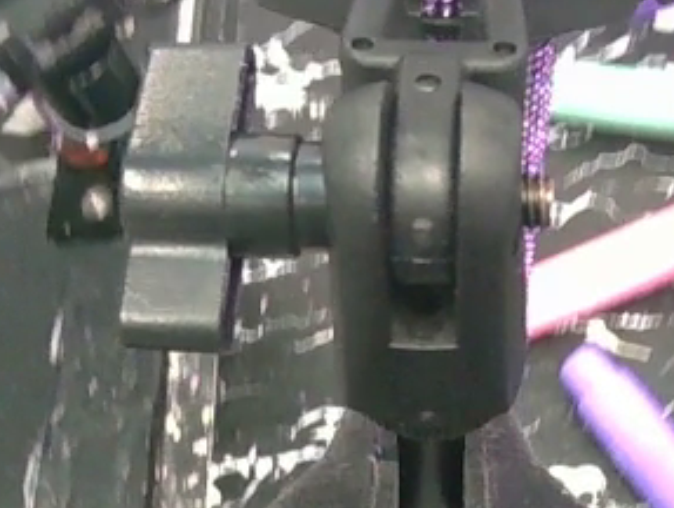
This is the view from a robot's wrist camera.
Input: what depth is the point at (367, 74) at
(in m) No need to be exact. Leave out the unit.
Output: 0.10
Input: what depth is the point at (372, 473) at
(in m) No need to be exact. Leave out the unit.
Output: 0.10
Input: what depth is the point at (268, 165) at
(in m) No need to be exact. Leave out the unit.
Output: 0.10
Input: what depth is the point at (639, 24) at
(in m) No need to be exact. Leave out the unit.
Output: 0.56
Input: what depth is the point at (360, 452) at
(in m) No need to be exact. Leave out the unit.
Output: 0.11
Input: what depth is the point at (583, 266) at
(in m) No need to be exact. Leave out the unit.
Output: 0.46
